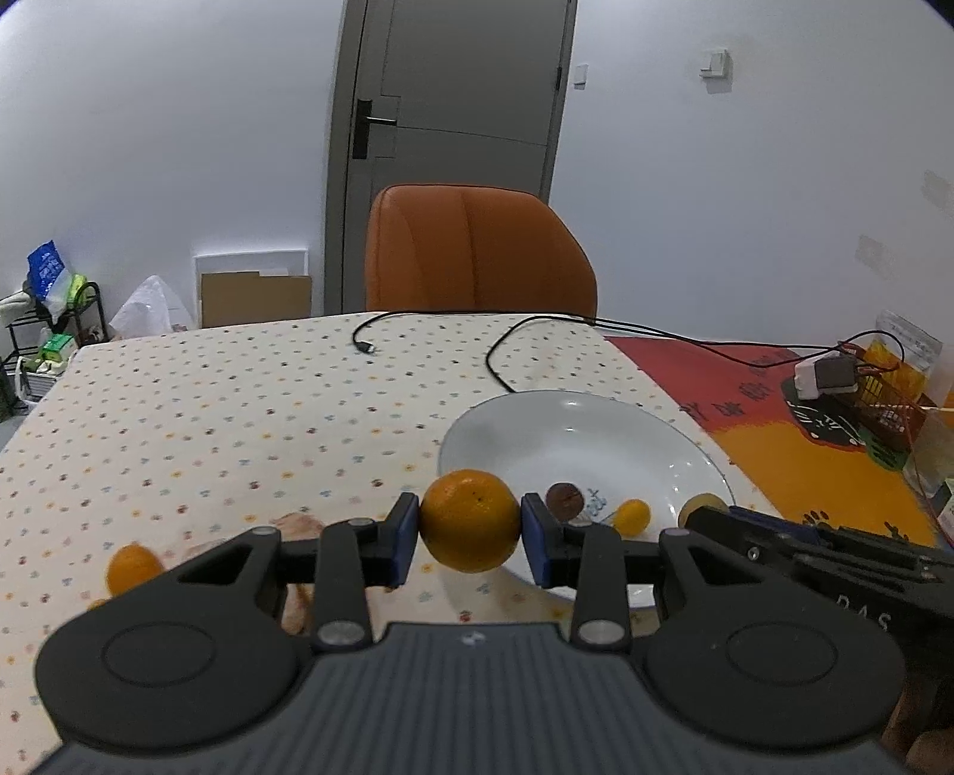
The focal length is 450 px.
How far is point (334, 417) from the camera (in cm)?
36.6
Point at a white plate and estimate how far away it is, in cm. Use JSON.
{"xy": [538, 440], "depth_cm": 34.8}
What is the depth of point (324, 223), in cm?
153.8
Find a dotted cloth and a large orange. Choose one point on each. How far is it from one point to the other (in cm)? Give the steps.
Dotted cloth: pixel (177, 442), depth ~ 30.8 cm
Large orange: pixel (468, 510), depth ~ 13.6 cm
Difference across the image ~ 24.3 cm
Depth difference = 30.8 - 13.6 = 17.2 cm
Straight-line distance = sqrt(difference across the image**2 + depth difference**2) = sqrt(24.3**2 + 17.2**2) = 29.8 cm
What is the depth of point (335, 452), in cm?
33.0
